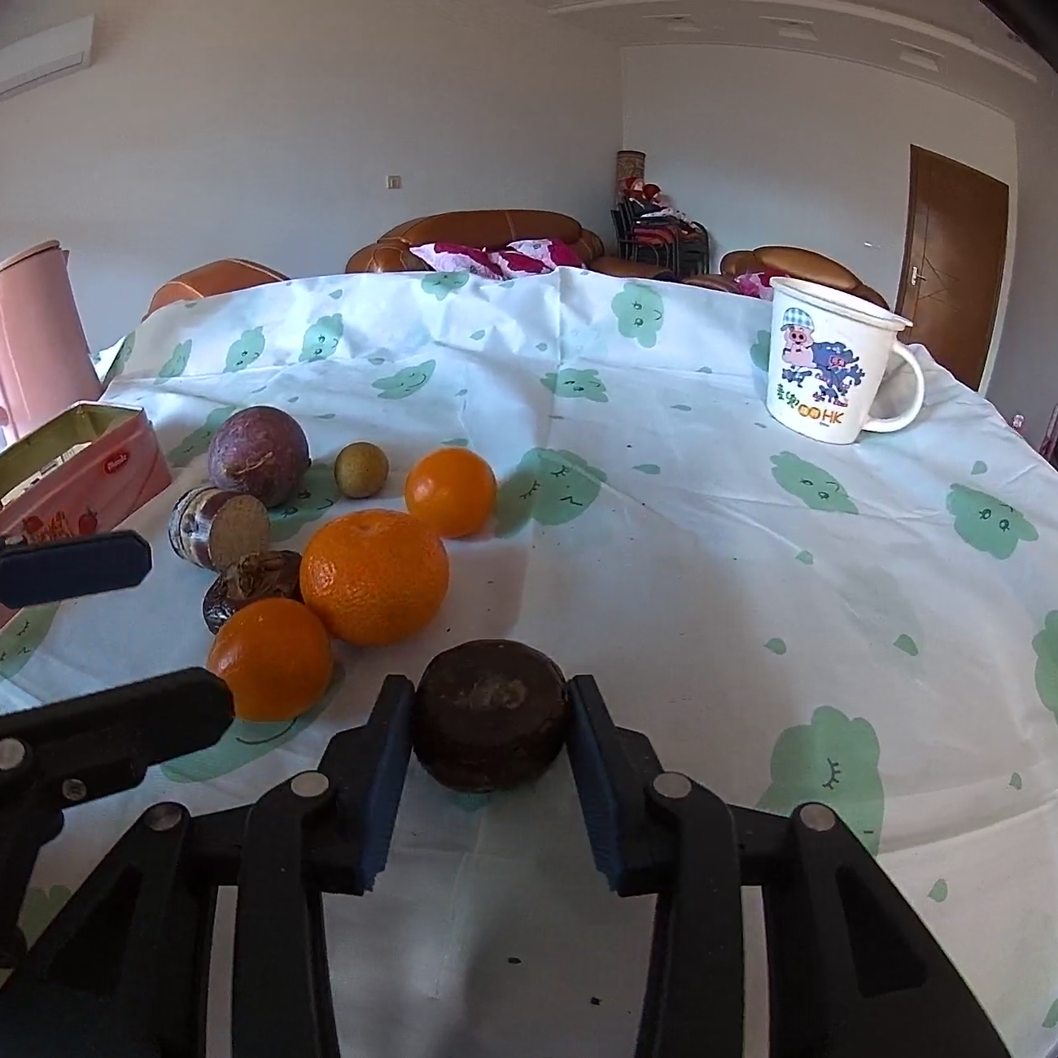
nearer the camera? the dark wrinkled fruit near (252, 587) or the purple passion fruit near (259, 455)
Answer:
The dark wrinkled fruit.
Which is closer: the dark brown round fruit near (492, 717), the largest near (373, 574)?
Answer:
The dark brown round fruit.
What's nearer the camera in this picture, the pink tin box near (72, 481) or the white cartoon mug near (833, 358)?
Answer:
The pink tin box.
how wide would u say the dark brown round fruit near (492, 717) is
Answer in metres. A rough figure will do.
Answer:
0.03 metres.
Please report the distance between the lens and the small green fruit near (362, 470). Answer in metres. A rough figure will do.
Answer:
0.21 metres.
